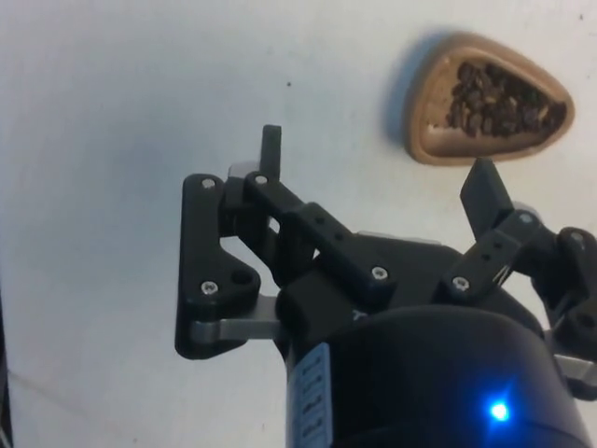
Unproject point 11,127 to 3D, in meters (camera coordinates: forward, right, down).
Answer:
(0.362, -0.183, -0.068)

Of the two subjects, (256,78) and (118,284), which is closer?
(256,78)

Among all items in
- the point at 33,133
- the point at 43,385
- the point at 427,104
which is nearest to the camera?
the point at 427,104

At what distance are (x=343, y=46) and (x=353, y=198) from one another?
103 millimetres

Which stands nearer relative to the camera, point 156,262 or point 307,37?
point 307,37

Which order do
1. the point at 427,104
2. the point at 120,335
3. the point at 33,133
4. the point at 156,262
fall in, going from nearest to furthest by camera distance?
1. the point at 427,104
2. the point at 33,133
3. the point at 156,262
4. the point at 120,335

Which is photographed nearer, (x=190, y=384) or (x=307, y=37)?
(x=307, y=37)

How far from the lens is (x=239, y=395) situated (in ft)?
1.70

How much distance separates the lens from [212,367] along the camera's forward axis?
1.630 ft

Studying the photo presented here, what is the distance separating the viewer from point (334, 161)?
1.199ft

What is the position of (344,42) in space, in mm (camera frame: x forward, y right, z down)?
(320, 24, -108)

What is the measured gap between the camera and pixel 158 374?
50.6cm

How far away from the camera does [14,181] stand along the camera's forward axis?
0.39m

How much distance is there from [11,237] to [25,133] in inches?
3.62

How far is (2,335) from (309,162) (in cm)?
31.5

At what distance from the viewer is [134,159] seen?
0.37m

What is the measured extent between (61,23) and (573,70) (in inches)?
11.38

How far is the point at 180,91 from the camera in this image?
13.46 inches

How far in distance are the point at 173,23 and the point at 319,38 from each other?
0.08 m

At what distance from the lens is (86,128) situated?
0.36m

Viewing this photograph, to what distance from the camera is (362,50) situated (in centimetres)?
32.2

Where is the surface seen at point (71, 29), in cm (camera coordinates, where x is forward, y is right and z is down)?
(32.2, -12.9, -11.5)

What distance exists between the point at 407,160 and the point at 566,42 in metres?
0.11
